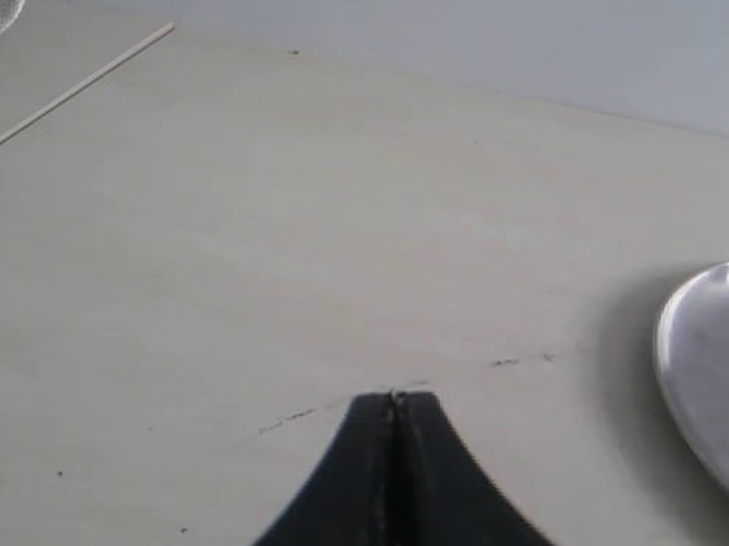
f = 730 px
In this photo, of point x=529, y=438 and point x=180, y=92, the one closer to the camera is point x=529, y=438.
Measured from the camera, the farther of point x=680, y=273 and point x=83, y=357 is point x=680, y=273.
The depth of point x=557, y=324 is 40.7 cm.
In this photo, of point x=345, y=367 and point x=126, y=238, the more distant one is point x=126, y=238.
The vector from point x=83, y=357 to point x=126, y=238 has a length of 9.6 cm.
